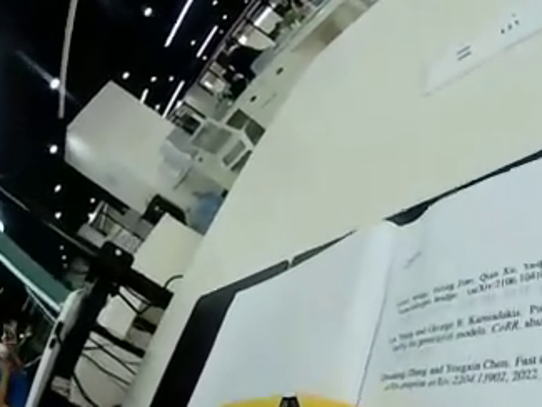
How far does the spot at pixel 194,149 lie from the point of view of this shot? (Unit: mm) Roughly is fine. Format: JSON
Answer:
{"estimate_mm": 3460}
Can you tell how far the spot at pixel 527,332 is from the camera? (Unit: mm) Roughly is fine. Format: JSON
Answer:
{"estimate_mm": 70}
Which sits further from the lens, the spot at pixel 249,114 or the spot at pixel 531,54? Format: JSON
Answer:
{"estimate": "spot at pixel 249,114"}
